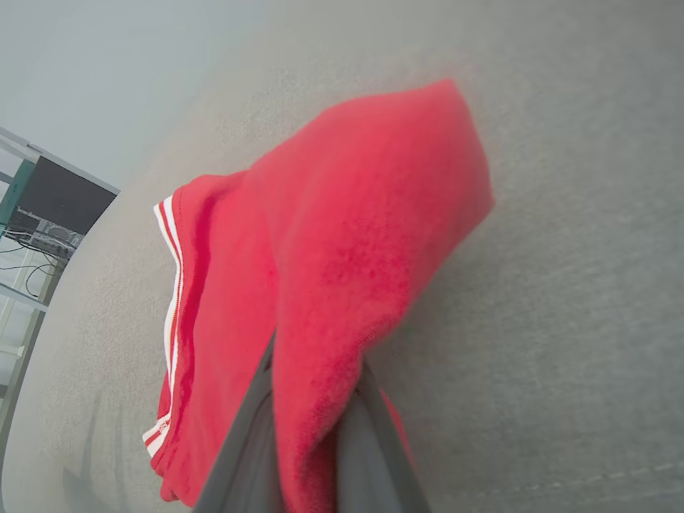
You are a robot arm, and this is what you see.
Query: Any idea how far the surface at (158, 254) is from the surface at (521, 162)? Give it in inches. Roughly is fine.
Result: 12
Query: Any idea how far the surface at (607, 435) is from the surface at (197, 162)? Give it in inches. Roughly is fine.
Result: 13
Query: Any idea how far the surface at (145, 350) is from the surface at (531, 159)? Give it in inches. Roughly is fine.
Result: 11
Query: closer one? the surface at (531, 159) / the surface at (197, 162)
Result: surface at (531, 159)
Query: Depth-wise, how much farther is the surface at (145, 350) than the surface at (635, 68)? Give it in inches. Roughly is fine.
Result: 6
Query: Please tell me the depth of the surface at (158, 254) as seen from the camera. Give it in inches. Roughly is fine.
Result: 12
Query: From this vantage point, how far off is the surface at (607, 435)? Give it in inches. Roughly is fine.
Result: 4
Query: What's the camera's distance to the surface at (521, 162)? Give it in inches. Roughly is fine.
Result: 5
